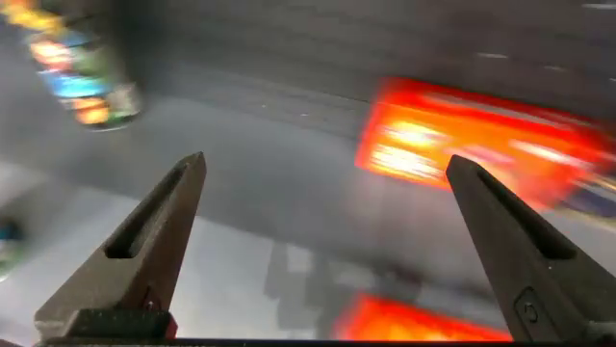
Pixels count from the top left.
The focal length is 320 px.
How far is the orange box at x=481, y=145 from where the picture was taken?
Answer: roughly 324 millimetres
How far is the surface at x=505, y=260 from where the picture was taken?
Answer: roughly 86 millimetres
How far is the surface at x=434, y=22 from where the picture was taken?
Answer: roughly 305 millimetres
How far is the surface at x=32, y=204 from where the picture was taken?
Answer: roughly 332 millimetres
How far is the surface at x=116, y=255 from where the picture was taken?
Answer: roughly 78 millimetres
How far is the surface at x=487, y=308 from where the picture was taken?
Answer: roughly 295 millimetres
